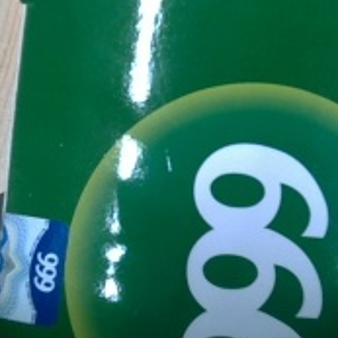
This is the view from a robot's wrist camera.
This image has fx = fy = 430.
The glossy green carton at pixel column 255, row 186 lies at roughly 7cm from the camera.
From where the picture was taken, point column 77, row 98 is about 7cm away.
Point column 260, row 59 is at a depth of 7cm.
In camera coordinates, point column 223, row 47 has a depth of 7cm.
